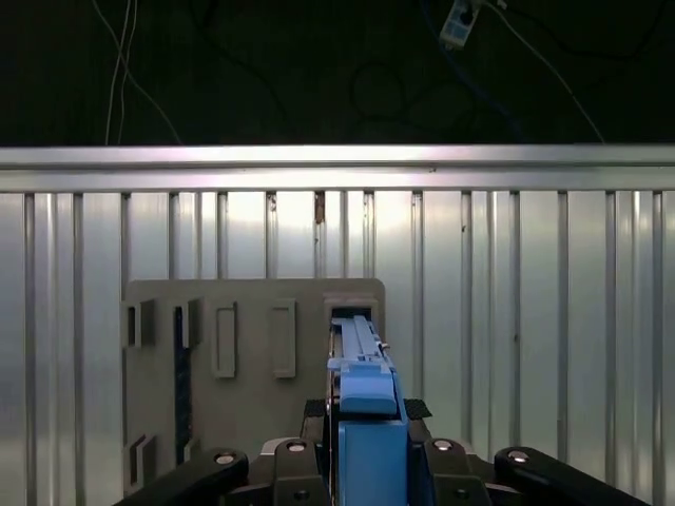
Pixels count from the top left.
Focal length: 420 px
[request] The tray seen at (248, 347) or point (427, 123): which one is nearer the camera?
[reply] The tray seen at (248, 347).
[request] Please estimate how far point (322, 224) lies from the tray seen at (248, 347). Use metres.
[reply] 0.115 meters.
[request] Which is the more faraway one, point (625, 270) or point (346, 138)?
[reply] Point (346, 138).
